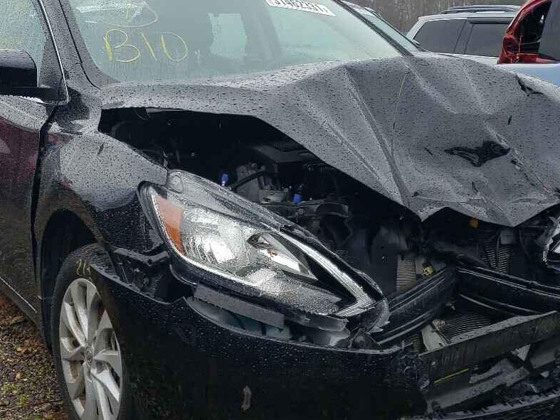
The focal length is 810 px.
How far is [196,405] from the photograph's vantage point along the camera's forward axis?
6.62ft

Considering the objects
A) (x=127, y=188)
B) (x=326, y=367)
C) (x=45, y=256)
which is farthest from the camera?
(x=45, y=256)

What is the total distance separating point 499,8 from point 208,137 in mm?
8805

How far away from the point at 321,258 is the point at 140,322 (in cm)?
50

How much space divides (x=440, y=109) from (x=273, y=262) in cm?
87

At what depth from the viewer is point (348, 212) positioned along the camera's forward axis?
7.75 ft

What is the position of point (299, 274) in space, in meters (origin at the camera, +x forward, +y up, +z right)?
(2.01, -0.16, 0.05)

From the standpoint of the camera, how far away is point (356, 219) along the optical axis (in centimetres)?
238

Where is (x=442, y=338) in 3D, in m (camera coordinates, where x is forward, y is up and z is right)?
(2.20, -0.35, 0.44)

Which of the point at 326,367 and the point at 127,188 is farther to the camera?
the point at 127,188

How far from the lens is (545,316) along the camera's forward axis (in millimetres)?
2205

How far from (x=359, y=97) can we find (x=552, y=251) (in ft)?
2.44

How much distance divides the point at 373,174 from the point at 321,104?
12.0 inches

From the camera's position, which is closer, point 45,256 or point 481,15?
point 45,256

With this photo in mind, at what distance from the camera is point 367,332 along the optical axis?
77.0 inches

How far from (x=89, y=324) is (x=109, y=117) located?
0.66 meters

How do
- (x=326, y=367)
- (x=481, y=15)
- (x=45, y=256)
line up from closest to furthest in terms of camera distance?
(x=326, y=367) → (x=45, y=256) → (x=481, y=15)

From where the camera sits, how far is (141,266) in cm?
210

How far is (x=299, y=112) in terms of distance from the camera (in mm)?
2344

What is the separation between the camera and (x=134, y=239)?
217 centimetres

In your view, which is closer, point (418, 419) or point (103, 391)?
point (418, 419)

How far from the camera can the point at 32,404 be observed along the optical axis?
2999mm

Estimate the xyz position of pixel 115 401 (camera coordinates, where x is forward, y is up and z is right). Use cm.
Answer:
(243, -58, -50)
